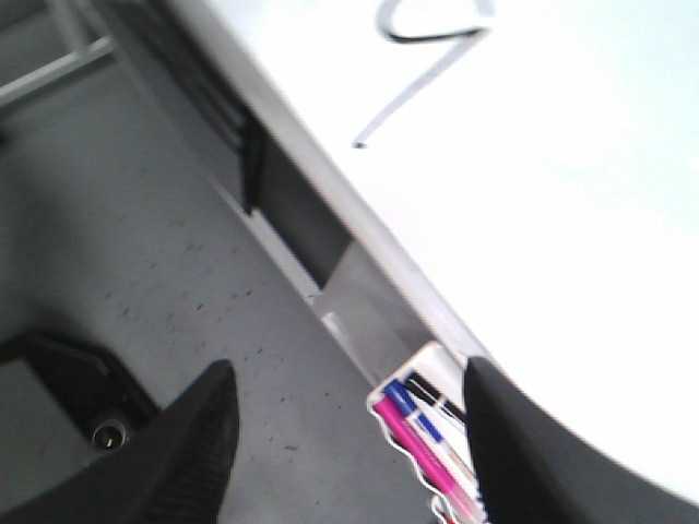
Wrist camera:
**Question:** Report the depth value at the point at 43,490.
**Answer:** 0.657 meters.

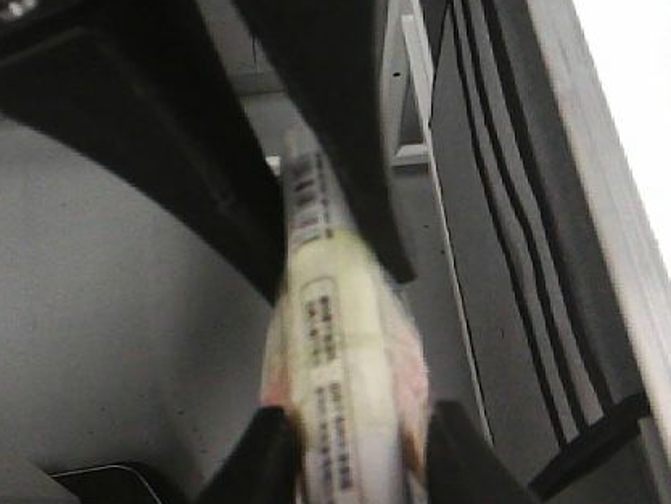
**Question:** Report the depth value at the point at 612,8.
**Answer:** 0.325 meters.

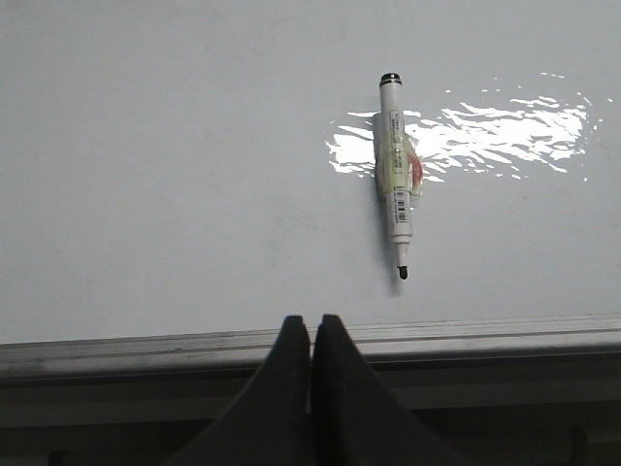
**Question:** Report the depth value at the point at 69,60.
**Answer:** 0.367 meters.

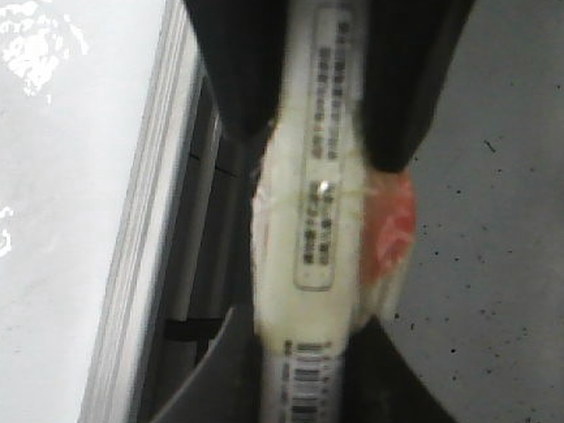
**Question:** Report the depth value at the point at 156,207.
**Answer:** 0.285 meters.

